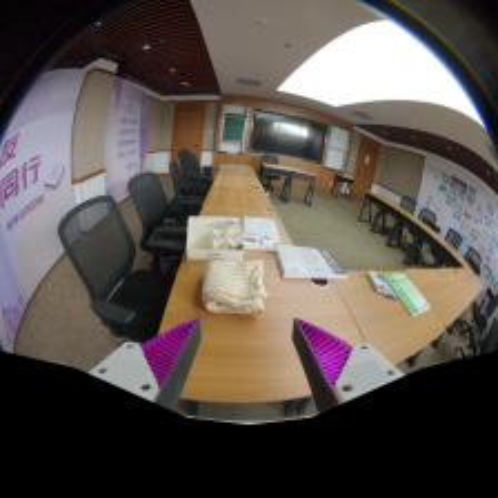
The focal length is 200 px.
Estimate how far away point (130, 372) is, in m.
0.066
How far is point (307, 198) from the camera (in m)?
4.784
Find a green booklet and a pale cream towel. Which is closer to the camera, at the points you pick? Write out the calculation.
Green booklet: at (405, 290), depth ≈ 68.5 cm
Pale cream towel: at (230, 285), depth ≈ 54.5 cm
Depths: 54.5 < 68.5
Closer to the camera: pale cream towel
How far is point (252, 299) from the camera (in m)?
0.532
